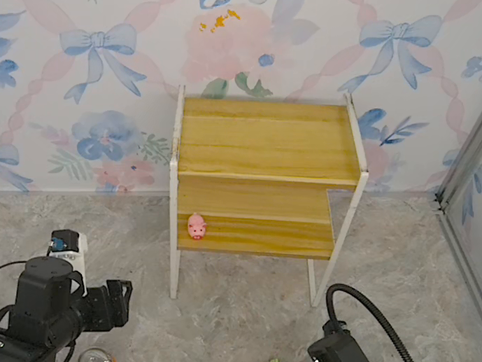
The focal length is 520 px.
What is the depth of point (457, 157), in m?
1.180
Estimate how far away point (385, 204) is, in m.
1.223
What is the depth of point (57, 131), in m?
1.136
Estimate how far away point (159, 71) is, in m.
1.029
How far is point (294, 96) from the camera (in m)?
1.075
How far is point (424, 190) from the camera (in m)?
1.271
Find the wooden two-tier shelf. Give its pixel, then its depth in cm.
(282, 178), 79.7 cm
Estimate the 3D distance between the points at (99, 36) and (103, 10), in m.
0.054
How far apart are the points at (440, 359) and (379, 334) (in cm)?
11.3
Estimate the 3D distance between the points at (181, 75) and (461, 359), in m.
0.756
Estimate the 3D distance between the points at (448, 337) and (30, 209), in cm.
91.9
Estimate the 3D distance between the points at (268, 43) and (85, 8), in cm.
34.1
